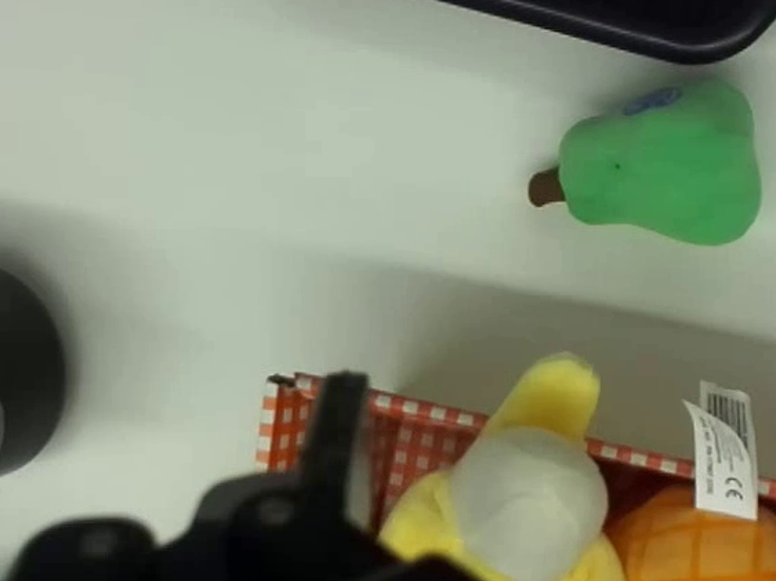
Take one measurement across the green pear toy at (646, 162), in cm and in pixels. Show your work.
Real span ≈ 7.9 cm
Edges: (559, 162), (755, 162)
Span in pixels = 755 - 559 = 196 px
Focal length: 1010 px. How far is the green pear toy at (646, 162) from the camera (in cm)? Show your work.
Depth = focal length × real span / span in pixels = 1010 × 7.9 / 196 = 40.7 cm
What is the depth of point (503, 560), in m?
0.319
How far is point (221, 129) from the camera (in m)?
0.486
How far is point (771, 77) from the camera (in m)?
0.429
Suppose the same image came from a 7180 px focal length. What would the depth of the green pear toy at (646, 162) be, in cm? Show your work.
Depth = focal length × real span / span in pixels = 7180 × 7.9 / 196 = 289.4 cm
